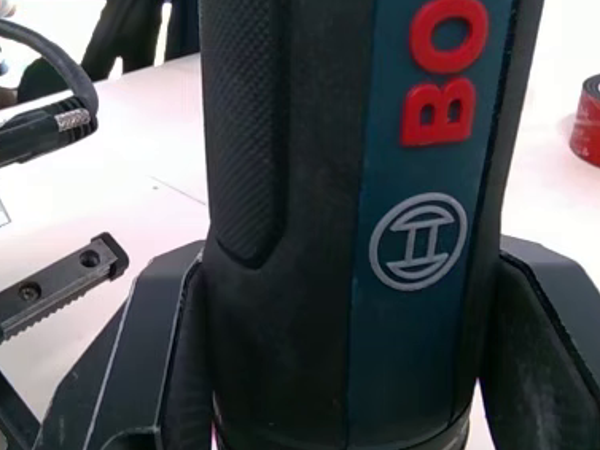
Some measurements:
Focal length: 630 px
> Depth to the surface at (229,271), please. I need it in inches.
Approximately 3.0 inches
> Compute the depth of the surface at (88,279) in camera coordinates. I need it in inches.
Approximately 7.0 inches
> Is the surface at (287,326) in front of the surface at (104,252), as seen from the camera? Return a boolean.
True
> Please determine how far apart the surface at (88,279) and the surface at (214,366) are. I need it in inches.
Approximately 4.1 inches
